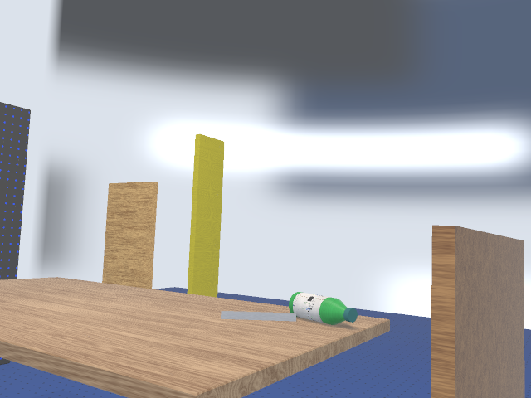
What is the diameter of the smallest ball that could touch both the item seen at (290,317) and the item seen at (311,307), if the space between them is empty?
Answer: 1.2 cm
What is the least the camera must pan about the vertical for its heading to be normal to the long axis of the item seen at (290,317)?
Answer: 3°
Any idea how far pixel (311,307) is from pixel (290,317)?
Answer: 5.6 cm
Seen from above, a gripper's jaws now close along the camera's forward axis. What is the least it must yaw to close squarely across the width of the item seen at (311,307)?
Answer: 53°
